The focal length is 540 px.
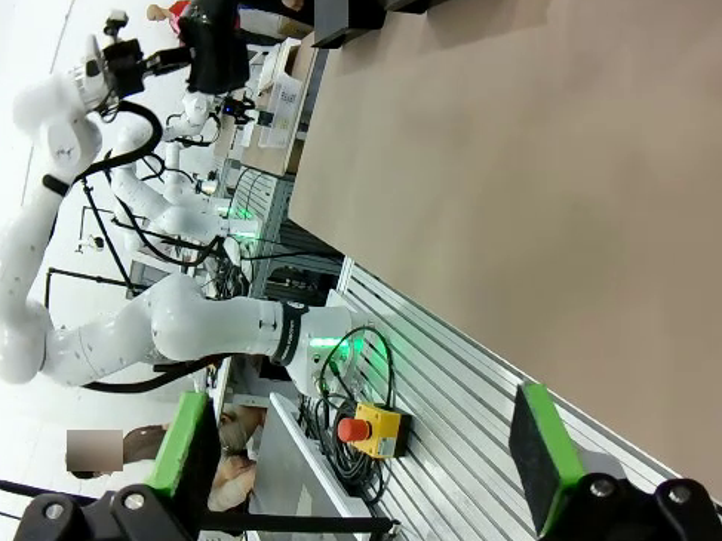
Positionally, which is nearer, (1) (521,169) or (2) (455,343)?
(1) (521,169)

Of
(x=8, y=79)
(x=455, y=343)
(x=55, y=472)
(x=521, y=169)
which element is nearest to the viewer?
(x=521, y=169)

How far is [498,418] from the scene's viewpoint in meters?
0.64

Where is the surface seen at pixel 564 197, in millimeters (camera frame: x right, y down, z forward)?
(167, -59, 416)

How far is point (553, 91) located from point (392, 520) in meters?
0.61

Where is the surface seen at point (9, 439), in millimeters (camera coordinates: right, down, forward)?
(-2266, 1121, 2840)

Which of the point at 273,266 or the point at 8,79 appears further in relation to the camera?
the point at 8,79

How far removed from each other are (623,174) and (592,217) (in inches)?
1.67

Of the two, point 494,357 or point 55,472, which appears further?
point 55,472

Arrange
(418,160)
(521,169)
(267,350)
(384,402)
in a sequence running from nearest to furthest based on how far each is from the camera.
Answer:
(521,169) → (418,160) → (384,402) → (267,350)

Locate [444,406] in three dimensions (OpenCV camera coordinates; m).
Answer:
(0.119, 0.196, 0.749)

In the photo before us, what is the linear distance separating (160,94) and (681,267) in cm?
479.7

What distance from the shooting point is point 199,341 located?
91.4 cm

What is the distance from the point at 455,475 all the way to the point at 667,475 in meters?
0.34

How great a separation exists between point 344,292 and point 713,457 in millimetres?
927

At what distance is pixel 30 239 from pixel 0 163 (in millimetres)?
4267

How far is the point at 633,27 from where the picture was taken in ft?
1.18

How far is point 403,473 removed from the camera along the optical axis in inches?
31.72

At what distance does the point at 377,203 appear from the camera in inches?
29.93

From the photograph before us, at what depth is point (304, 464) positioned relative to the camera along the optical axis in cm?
103.5

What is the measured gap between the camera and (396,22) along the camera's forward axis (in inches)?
32.13

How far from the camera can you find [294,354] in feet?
3.42

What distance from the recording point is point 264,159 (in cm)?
219.1
